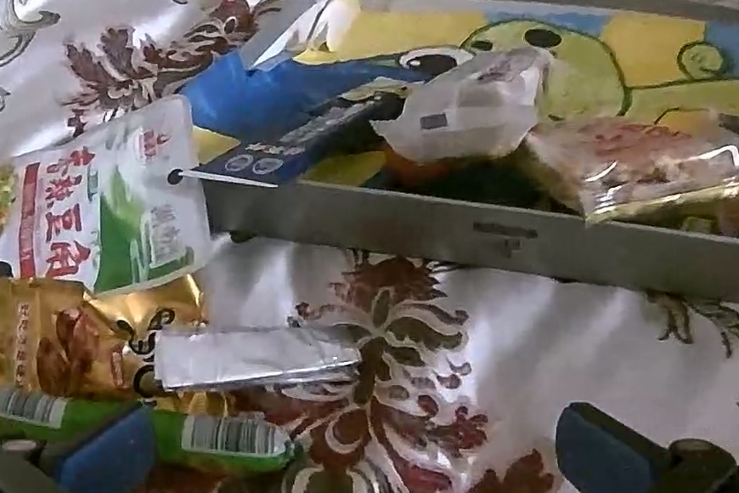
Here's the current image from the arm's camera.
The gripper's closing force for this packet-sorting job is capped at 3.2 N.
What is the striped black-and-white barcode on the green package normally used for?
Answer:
It is scanned to identify the product, such as at a shop checkout.
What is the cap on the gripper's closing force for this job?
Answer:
The closing force is capped at 3.2 N.
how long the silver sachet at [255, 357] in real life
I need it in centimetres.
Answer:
7.3 cm
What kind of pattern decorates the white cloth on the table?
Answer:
Dark red floral pattern
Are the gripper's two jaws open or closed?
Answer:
Open
